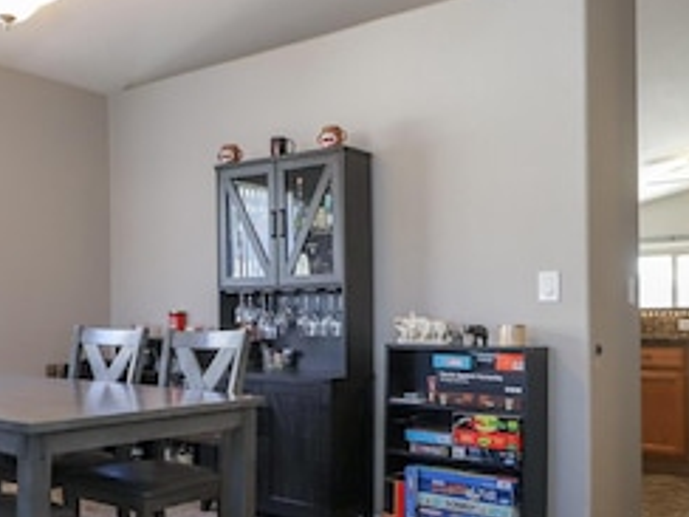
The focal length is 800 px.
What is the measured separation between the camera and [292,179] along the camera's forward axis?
4.25m

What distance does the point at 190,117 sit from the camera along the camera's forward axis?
495 cm

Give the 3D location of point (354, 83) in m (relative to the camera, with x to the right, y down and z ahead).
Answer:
(0.01, -0.90, 4.34)

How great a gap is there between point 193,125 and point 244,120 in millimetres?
422

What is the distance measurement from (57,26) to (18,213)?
113cm

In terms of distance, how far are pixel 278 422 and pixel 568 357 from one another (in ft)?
4.47

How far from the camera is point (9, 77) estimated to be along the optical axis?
4.71 metres

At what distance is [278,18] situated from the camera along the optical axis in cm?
471

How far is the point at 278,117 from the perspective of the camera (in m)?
4.56

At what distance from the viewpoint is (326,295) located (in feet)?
13.8

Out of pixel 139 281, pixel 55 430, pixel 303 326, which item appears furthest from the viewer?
pixel 139 281

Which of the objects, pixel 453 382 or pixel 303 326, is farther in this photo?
pixel 303 326

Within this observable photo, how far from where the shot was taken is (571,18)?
359 cm

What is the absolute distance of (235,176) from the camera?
4412 mm

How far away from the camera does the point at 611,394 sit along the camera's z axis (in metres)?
3.75

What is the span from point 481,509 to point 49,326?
112 inches

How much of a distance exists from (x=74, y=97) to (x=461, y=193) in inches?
106

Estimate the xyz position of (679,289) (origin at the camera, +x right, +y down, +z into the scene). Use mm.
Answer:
(4344, 483, 11802)

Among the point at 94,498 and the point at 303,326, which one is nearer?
the point at 94,498

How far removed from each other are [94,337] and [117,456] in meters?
0.55

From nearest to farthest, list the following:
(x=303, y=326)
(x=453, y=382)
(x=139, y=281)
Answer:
(x=453, y=382)
(x=303, y=326)
(x=139, y=281)

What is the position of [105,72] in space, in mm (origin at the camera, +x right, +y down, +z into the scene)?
(-1556, -1186, 5032)
